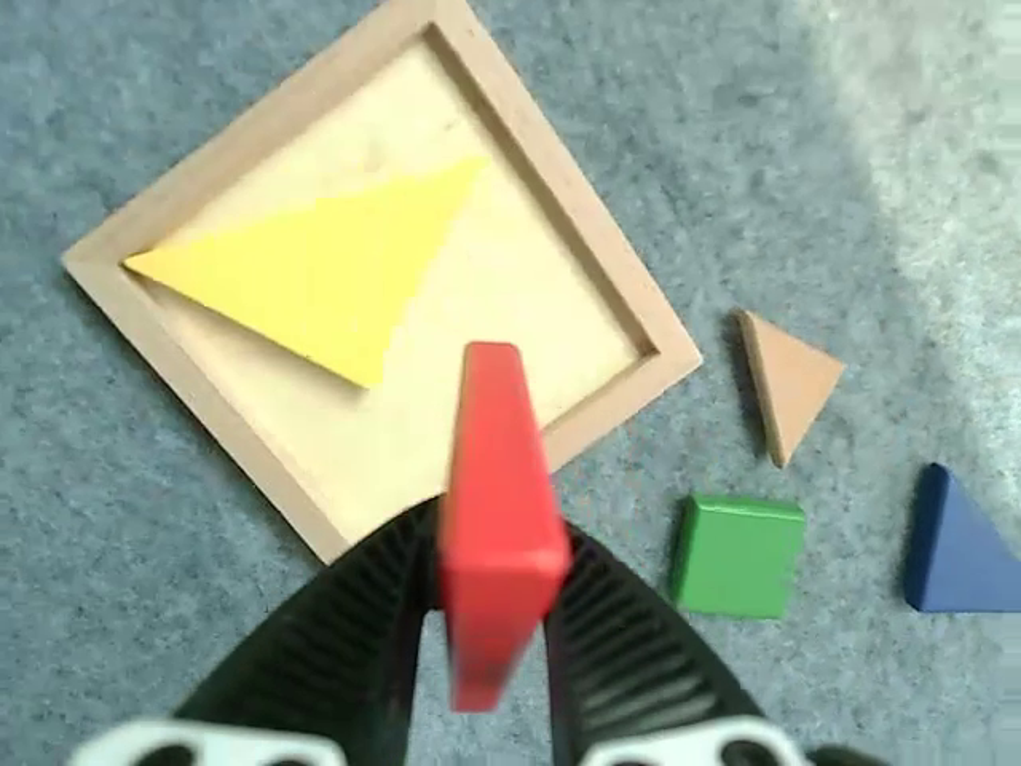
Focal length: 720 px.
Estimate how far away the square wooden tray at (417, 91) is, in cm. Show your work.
Actual size ~ 12.1 cm
Edge pixels: (217, 437), (571, 160)
Apparent size = sqrt((571 - 217)**2 + (437 - 160)**2) = 449 px
Depth = focal length * actual size / apparent size = 720 * 12.1 / 449 = 19.4 cm
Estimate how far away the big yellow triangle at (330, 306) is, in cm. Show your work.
Actual size ~ 4.7 cm
Edge pixels: (302, 209), (353, 382)
Apparent size = sqrt((353 - 302)**2 + (382 - 209)**2) = 180 px
Depth = focal length * actual size / apparent size = 720 * 4.7 / 180 = 18.8 cm
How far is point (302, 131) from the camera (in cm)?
18.4
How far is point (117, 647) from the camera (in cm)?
21.5
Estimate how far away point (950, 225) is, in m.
0.211
